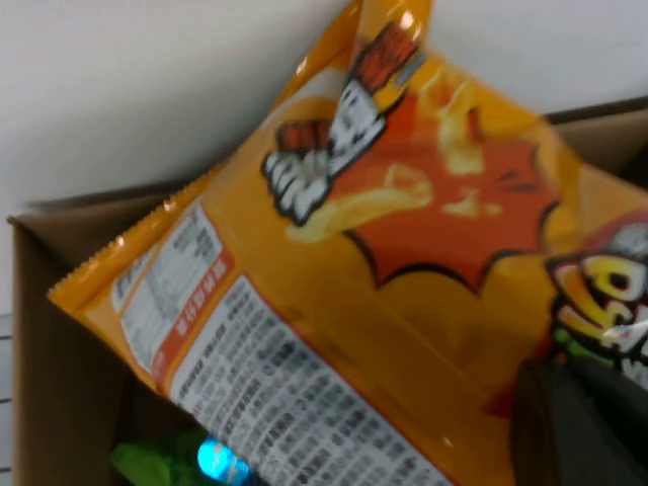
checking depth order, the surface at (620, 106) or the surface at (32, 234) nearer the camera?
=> The surface at (32, 234).
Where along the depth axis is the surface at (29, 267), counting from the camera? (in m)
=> 0.26m.
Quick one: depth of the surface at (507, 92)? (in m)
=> 0.30m.
